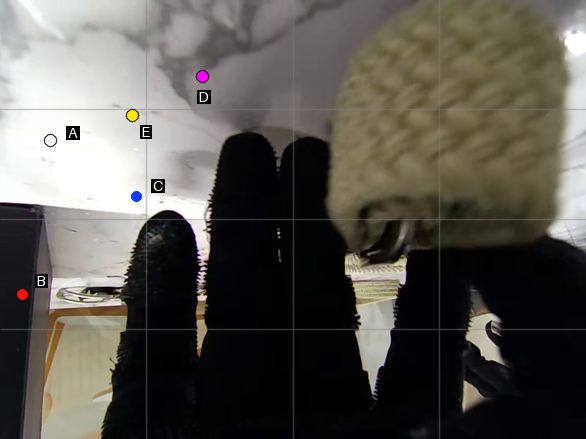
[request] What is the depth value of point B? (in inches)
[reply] around 4.8 inches
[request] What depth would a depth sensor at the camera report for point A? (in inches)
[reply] around 3.7 inches
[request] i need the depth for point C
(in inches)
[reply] around 5.3 inches
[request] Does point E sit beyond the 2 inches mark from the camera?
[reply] yes
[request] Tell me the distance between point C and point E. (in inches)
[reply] around 2.2 inches
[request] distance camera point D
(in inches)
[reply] around 3.0 inches
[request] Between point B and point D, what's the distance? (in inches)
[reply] around 4.1 inches
